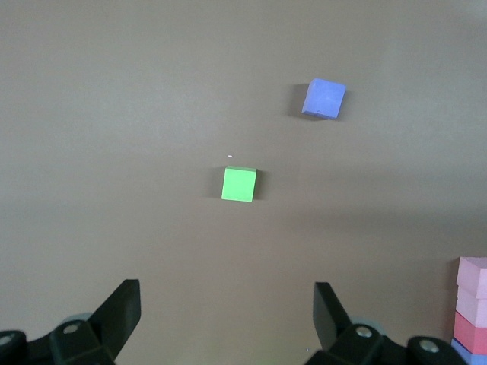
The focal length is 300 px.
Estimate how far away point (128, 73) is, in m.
0.599
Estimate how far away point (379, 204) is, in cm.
62.0
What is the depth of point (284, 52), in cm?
57.9
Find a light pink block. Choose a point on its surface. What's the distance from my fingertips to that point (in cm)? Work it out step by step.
Where the fingertips would meet: pixel (227, 297), depth ~ 16.4 cm
Light pink block: pixel (472, 269), depth ~ 60.2 cm
Ahead = object depth - fingertip depth = 60.2 - 16.4 = 43.8 cm
Right of the fingertips ~ 47.8 cm
Down from the fingertips ~ 11.0 cm
Straight-line distance = sqrt(ahead**2 + right**2 + down**2) = sqrt(43.8**2 + 47.8**2 + 11.0**2) = 65.8 cm
